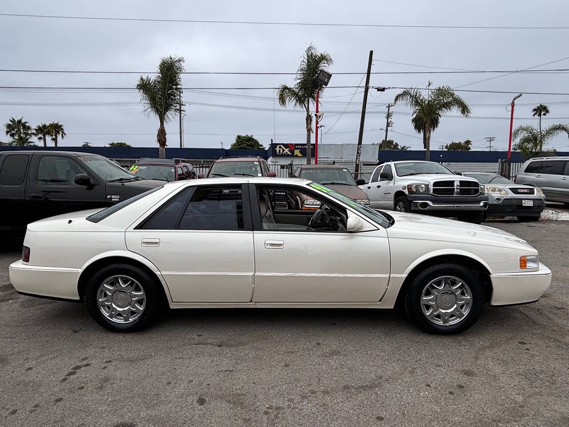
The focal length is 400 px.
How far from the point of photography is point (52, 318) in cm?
425

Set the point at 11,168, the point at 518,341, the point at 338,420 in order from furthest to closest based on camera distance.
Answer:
1. the point at 11,168
2. the point at 518,341
3. the point at 338,420

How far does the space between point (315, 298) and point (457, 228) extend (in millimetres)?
1600

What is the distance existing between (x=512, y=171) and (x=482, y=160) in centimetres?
1872

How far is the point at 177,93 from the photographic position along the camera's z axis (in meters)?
21.5

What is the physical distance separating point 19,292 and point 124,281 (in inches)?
42.1

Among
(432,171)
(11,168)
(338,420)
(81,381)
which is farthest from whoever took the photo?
(432,171)

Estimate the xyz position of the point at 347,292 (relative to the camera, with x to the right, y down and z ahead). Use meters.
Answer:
(0.59, 0.73, 3.71)

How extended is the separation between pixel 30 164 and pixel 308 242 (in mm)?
5696

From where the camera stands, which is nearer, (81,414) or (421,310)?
(81,414)

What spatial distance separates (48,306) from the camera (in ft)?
15.1

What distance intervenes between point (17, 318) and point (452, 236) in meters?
4.53

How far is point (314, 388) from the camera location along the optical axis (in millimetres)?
2898

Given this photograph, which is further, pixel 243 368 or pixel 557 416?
pixel 243 368

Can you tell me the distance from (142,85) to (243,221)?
19832 millimetres

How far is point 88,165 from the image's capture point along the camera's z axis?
276 inches

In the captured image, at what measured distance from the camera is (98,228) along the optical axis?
150 inches

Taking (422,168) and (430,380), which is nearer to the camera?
(430,380)

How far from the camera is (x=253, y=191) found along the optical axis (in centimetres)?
391

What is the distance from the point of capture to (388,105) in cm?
5806

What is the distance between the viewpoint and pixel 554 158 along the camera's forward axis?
44.0ft

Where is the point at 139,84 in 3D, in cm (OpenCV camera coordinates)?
(-762, -678, 2111)

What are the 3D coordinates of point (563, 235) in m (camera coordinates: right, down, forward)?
(6.28, 0.50, 9.00)
